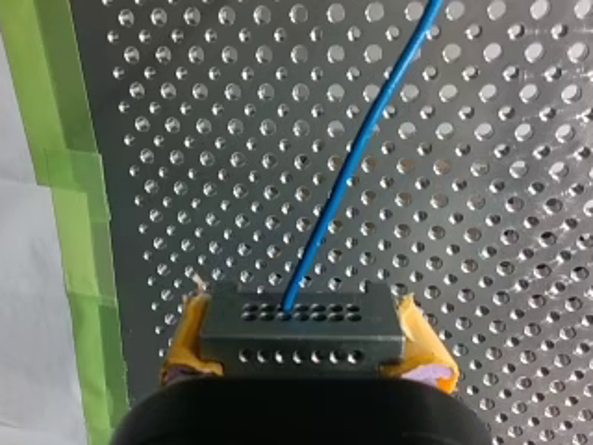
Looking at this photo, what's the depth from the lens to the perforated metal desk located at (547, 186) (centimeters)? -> 30.7cm
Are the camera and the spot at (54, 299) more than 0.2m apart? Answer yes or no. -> Yes
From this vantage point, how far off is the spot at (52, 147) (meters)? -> 0.365m
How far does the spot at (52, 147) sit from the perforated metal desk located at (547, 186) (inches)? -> 11.9in
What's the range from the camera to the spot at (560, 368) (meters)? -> 0.347m
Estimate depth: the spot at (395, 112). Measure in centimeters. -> 31.0cm
